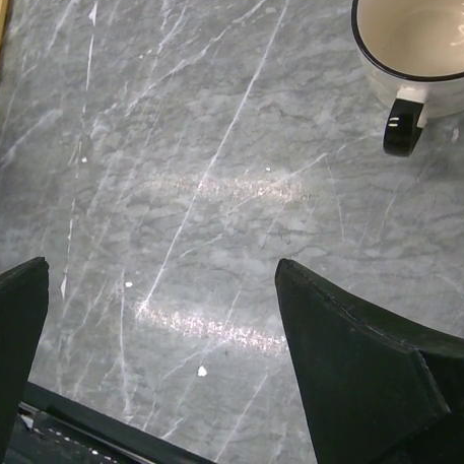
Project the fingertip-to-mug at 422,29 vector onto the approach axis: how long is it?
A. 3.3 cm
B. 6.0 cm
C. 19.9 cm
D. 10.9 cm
C
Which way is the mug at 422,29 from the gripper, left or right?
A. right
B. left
A
